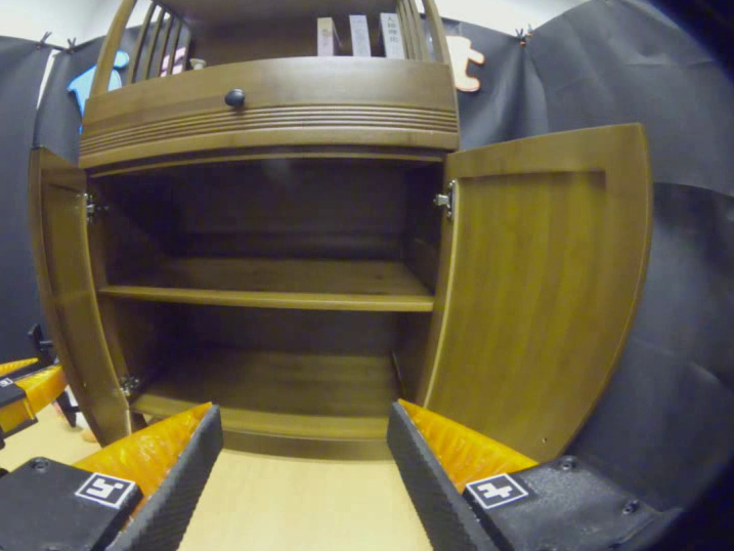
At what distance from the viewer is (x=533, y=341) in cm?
23.9

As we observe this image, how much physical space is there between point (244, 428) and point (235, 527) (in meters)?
0.22

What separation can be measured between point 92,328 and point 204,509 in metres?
0.38

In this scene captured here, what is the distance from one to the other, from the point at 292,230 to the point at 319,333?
12.27 inches

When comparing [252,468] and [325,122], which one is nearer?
[325,122]

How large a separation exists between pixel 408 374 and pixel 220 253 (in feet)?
1.80

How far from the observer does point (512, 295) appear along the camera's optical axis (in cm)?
27.6

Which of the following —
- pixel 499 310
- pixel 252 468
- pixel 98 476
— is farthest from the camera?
pixel 252 468

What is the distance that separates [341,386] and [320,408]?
0.10 m

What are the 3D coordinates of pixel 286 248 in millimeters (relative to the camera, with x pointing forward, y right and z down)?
(783, -196, -76)

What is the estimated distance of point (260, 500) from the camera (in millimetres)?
405

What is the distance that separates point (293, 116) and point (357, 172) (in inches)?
16.05

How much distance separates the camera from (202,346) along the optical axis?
2.648 ft

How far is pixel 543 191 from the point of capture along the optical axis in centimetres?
22.0

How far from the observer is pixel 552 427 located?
19.5 cm

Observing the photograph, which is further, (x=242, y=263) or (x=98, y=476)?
(x=242, y=263)

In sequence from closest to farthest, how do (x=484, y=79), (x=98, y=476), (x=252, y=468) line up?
1. (x=98, y=476)
2. (x=252, y=468)
3. (x=484, y=79)

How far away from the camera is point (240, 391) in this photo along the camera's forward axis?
2.046 feet

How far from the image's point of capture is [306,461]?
20.66 inches

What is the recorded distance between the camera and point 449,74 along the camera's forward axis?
359 mm

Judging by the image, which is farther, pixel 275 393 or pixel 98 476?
pixel 275 393

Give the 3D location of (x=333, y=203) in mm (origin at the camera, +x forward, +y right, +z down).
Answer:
(772, -77, -198)

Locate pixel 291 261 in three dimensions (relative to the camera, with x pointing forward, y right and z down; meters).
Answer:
(0.679, -0.159, -0.034)
